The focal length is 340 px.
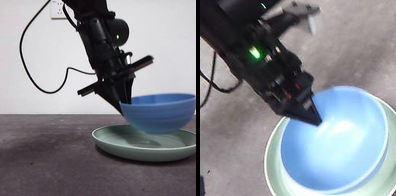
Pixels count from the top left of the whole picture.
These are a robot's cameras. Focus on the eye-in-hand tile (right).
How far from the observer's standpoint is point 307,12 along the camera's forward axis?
0.380m

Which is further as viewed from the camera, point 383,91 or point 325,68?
point 325,68

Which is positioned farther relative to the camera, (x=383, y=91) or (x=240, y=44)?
(x=383, y=91)

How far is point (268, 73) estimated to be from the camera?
37.9 cm

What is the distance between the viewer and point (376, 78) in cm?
53.5

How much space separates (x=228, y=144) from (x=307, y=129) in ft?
0.472

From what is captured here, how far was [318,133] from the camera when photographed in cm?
47.4

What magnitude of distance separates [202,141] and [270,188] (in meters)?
0.171

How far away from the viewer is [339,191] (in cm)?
39.3

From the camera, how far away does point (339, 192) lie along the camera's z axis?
398mm

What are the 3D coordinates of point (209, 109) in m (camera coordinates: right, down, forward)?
(-0.151, 0.020, 0.604)

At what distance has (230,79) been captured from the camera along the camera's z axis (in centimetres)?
63.1

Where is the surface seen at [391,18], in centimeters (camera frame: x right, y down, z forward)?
(16.9, -14.4, 60.5)

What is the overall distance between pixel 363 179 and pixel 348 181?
34 mm

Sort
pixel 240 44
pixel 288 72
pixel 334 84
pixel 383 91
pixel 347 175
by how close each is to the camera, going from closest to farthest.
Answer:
pixel 240 44, pixel 288 72, pixel 347 175, pixel 383 91, pixel 334 84

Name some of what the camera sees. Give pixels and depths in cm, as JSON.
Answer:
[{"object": "plate", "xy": [395, 171], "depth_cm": 43.1}, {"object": "bowl", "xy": [334, 136], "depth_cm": 46.8}]

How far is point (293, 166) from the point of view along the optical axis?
0.440 meters

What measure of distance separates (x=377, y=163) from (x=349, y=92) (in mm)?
107
